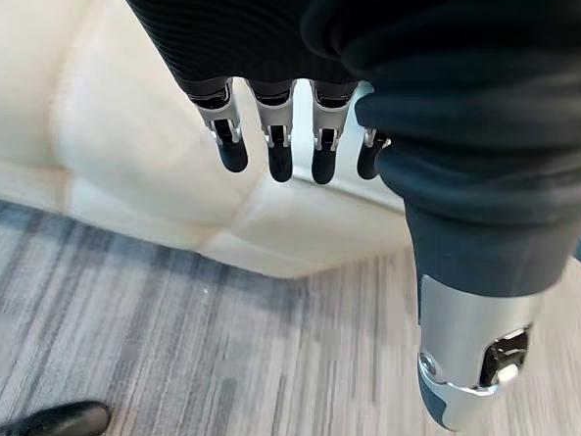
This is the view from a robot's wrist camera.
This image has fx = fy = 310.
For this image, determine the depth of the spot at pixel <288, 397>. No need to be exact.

Roughly 0.63 m from the viewpoint.

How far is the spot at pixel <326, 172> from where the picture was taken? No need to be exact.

Somewhere near 0.19 m.

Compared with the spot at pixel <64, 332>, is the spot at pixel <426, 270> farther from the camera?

no

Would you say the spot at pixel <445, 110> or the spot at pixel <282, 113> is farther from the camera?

the spot at pixel <282, 113>

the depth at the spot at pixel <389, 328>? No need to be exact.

0.81 m or so.

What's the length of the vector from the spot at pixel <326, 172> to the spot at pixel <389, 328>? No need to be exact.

The distance is about 0.75 m.

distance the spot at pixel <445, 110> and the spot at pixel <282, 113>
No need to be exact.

About 0.11 m.

